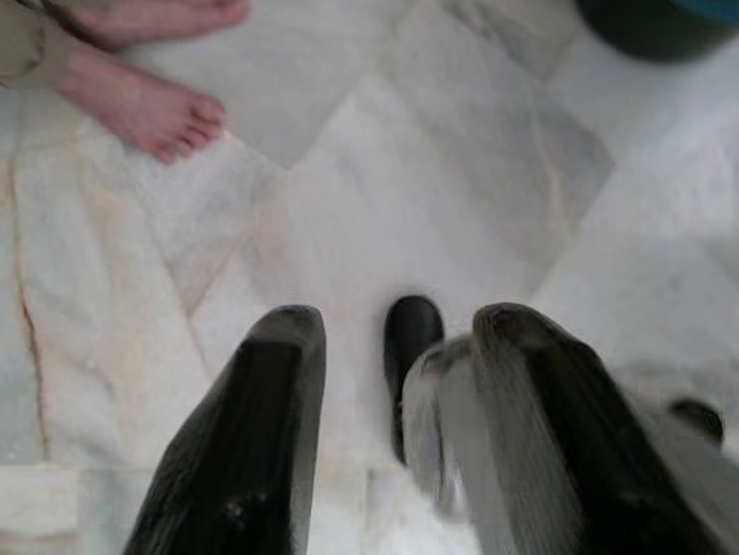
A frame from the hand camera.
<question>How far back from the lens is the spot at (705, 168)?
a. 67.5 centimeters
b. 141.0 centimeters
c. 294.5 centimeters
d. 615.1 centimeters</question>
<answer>a</answer>
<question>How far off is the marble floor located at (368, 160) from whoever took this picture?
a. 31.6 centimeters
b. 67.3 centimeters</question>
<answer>b</answer>
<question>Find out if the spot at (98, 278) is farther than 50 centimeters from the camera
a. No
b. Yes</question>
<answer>b</answer>
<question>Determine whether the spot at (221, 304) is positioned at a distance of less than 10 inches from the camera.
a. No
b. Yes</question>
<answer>a</answer>
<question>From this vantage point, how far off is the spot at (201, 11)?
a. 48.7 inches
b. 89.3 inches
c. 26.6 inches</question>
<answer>c</answer>
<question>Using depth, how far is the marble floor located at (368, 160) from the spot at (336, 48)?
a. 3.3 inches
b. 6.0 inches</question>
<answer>b</answer>
